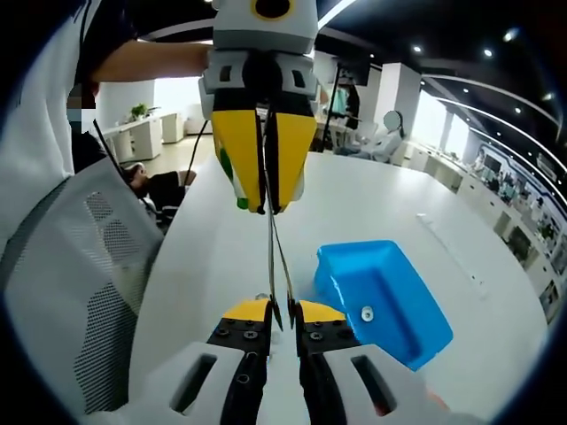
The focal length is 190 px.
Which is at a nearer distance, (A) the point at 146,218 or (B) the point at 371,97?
(A) the point at 146,218

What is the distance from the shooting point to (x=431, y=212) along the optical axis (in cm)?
44.9

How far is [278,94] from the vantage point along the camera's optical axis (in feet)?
0.315

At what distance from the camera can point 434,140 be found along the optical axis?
11.334ft

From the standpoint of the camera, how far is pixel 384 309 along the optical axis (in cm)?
19.6

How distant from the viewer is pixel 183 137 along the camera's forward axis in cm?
370.4

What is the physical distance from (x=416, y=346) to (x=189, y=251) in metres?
0.334

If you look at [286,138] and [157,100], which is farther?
[157,100]

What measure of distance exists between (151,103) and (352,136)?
172.06 inches

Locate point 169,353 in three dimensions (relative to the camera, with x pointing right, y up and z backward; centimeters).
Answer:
(-11.6, -13.8, -12.2)

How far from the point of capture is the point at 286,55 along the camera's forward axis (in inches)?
4.09

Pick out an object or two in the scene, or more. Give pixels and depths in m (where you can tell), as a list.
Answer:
- washer (366, 312): 0.188 m
- tweezers (272, 258)

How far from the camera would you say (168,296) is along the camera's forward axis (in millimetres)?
178

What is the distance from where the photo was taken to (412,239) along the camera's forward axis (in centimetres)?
33.0

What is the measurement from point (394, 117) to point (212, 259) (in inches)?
92.98

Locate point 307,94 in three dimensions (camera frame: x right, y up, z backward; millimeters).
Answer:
(14, 78, -101)

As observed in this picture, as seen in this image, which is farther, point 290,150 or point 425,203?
point 425,203

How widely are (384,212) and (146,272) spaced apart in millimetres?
493
